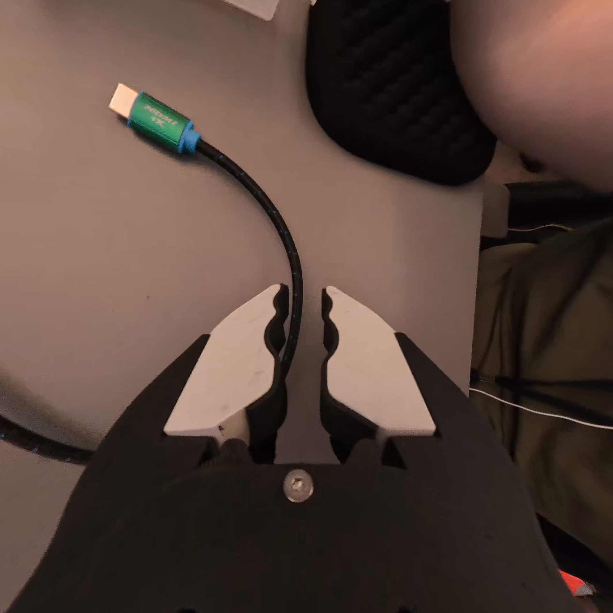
(1) Let me know the depth of the loose green plug seen at column 152, row 119. Give it in cm. No need to be exact.
Solution: 13 centimetres
(2) Give me the depth of point column 284, row 225. Give it in cm. No need to be exact.
Solution: 16 centimetres
(3) So how far is the loose green plug seen at column 152, row 119 from point column 480, row 130 (cm)? No need to be exact.
Solution: 25 centimetres
(4) Let me know whether point column 480, row 130 is farther from the camera than 40 centimetres. Yes or no?
Solution: no
(5) what depth is point column 447, row 293 at
Give it in cm. No need to be exact.
Solution: 24 centimetres
(6) What depth does the camera see point column 211, row 142 at (cm)? No need to be exact.
Solution: 16 centimetres
